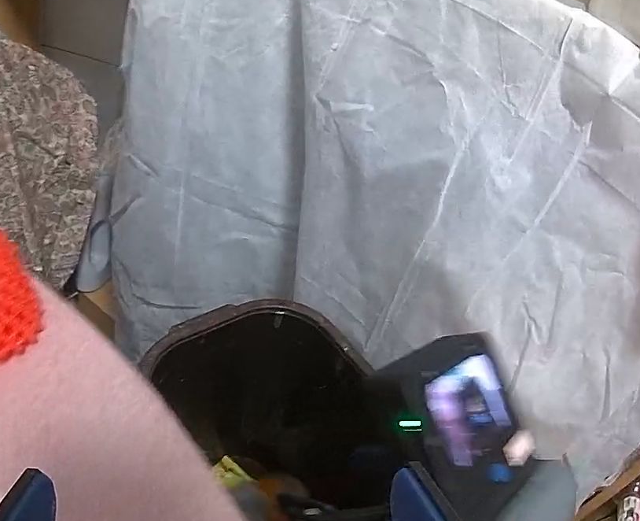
### How far does point x=303, y=50 lie from the point of view of this shot (millimeters)? Number only.
445

### Along the viewing direction, how far away is point x=373, y=301 (millimeters)? Number only.
471

### Which of point x=318, y=380 and point x=525, y=383 is at the front, depth-wise?
point x=525, y=383

### how far point x=318, y=380 from point x=303, y=50
(Unit: millimeters) Number only.
338

### Please give distance of point x=161, y=69 from point x=240, y=225. (Unit: millimeters) Number only.
211

### Now find how far point x=525, y=383 is from point x=373, y=301. (Unit: millimeters) Number only.
167

### Does the gap between the lens and point x=240, y=225 exceed 300mm?
yep

